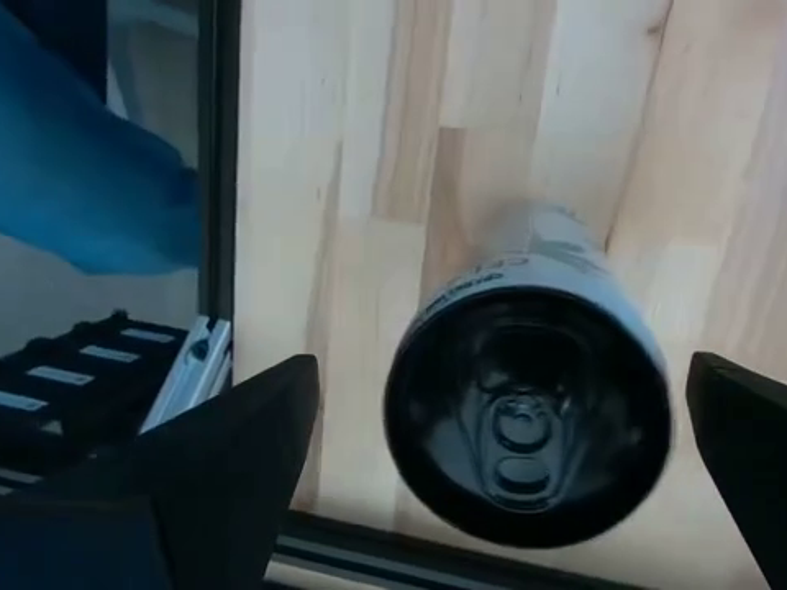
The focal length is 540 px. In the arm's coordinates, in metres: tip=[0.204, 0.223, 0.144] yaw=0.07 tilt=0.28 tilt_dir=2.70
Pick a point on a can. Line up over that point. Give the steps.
Can: pixel (527, 417)
Going straight down, the gripper lands at: (517, 391)
Error right in the image ≈ 0.004 m
Error up in the image ≈ -0.002 m
Image right, in the arm's axes = (cos(yaw), sin(yaw)) = (cos(0.07), sin(0.07)) = (0.998, 0.070)
Image up, in the arm's axes = (-sin(yaw), cos(yaw)) = (-0.070, 0.998)
Move = error right × image right + error up × image up = 0.004 × (0.998, 0.070) + (-0.002) × (-0.070, 0.998) = (0.004, -0.002) m
Target = tip + move = (0.204, 0.223) + (0.004, -0.002) = (0.208, 0.221) m
Length of the move = √(0.004² + (-0.002)²) = 0.004 m
Lined up before moving (within 0.02 m)? 0.004 < 0.02, so yes
